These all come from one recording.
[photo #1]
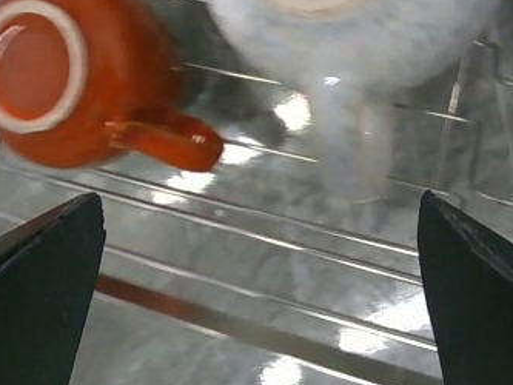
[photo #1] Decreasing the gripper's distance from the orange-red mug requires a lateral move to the left.
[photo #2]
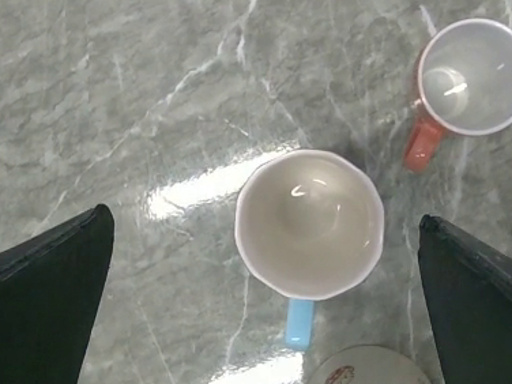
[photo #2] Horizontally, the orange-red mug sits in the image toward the right.
